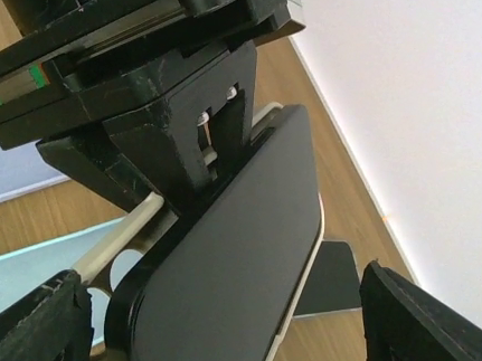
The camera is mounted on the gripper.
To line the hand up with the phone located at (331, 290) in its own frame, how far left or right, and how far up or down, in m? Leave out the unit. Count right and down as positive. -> (0.107, 0.251)
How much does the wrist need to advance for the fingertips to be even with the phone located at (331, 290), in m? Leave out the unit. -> 0.254
